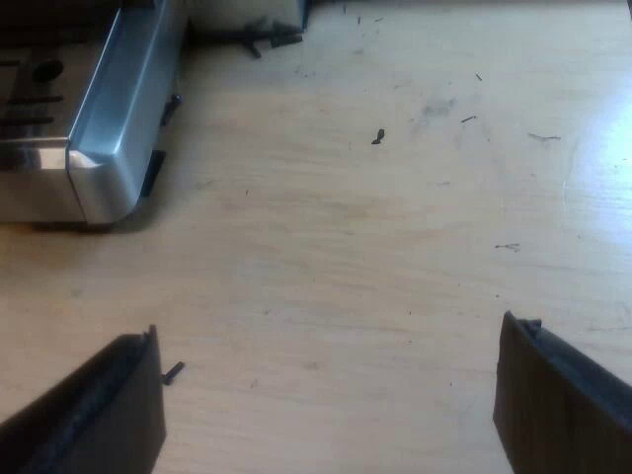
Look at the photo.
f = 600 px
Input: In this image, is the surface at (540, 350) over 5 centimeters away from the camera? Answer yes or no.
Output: Yes
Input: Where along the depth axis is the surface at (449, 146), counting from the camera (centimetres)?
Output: 36.3 centimeters
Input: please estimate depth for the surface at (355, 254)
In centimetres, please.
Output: 32.8 centimeters
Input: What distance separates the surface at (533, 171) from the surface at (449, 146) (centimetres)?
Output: 5.0 centimeters
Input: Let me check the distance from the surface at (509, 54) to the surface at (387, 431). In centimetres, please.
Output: 26.3 centimeters
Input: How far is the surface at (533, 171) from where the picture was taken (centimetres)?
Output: 34.6 centimeters
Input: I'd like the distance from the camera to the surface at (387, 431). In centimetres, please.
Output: 27.4 centimeters
